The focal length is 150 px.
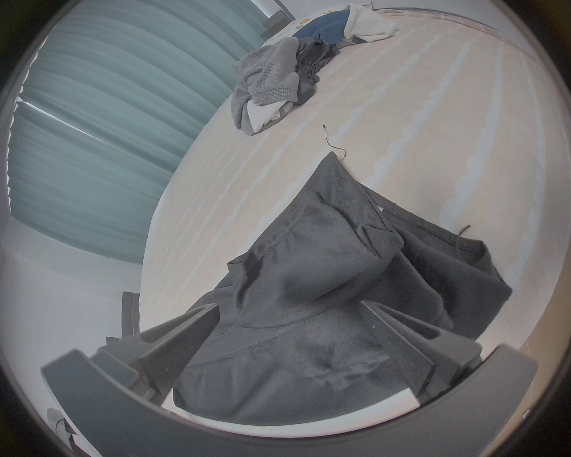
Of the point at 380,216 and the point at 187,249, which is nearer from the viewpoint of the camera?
the point at 380,216

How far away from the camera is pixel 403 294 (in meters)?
0.085

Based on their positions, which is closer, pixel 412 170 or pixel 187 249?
pixel 412 170

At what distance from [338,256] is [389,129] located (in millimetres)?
156

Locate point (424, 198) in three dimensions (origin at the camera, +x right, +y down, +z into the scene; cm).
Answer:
(11.8, -2.6, 10.2)

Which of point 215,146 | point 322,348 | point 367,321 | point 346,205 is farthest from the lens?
point 215,146

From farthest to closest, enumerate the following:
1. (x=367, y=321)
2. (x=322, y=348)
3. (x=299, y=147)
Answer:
(x=299, y=147)
(x=322, y=348)
(x=367, y=321)

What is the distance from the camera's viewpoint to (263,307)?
0.479ft

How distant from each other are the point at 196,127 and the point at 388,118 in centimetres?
154.8

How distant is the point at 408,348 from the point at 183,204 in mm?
637

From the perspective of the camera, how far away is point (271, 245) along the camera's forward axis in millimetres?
171

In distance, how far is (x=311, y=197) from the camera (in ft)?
0.496

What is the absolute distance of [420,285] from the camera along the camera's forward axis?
79mm

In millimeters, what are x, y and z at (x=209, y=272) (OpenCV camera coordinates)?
(-138, 80, 256)

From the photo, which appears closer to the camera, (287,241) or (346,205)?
(346,205)

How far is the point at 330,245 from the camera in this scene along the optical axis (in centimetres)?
12.3

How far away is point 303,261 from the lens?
0.135 m

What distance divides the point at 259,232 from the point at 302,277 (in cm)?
9.9

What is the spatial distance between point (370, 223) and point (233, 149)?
0.373m

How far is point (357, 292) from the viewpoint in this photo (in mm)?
104

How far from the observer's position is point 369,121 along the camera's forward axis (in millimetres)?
153

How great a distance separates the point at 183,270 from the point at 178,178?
0.700 metres

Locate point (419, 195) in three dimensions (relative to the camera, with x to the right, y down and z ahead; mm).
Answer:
(116, -29, 105)
